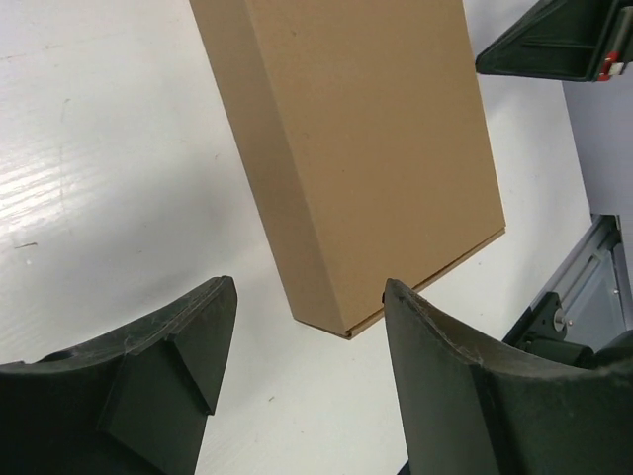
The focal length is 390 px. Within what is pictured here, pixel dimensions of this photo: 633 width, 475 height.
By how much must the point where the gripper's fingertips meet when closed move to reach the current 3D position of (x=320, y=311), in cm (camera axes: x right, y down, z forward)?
(0.5, 2.6, 8.5)

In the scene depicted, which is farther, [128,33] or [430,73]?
[430,73]

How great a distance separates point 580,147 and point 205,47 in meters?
0.553

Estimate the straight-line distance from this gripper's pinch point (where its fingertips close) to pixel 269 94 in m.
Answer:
0.102

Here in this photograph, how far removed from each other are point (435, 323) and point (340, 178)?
0.439ft

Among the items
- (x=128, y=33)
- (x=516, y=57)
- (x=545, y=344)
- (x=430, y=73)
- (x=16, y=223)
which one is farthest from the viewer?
(x=545, y=344)

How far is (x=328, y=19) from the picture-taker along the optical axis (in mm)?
209

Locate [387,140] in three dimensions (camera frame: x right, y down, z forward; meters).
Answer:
(0.041, -0.062, 0.236)

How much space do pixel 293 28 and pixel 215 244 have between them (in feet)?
0.424

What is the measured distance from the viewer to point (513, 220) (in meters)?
0.440

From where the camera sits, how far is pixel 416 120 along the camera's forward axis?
0.251 meters

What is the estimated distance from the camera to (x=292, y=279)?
251 millimetres

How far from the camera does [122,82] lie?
0.680 ft

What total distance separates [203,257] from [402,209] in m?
0.127

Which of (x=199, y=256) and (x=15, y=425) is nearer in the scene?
(x=15, y=425)

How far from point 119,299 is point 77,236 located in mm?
39

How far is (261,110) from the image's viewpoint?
0.205m

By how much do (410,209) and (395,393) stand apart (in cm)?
17.3

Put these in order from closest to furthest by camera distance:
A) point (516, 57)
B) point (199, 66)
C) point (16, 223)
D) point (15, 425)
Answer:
point (15, 425), point (16, 223), point (199, 66), point (516, 57)

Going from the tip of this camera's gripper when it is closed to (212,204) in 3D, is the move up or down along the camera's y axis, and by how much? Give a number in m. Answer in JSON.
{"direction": "up", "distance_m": 0.039}

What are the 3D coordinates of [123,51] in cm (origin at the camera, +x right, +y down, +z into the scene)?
(-10.7, -10.3, 20.7)

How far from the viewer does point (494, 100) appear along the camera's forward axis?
1.353 ft

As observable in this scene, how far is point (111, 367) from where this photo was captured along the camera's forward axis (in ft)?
0.211

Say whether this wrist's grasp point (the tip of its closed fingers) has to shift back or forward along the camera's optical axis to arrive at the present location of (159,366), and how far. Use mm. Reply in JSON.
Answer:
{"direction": "back", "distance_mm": 68}

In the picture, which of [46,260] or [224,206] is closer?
[46,260]

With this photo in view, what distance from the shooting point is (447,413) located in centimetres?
7.2

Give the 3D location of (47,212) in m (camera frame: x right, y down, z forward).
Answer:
(-0.135, -0.014, 0.189)
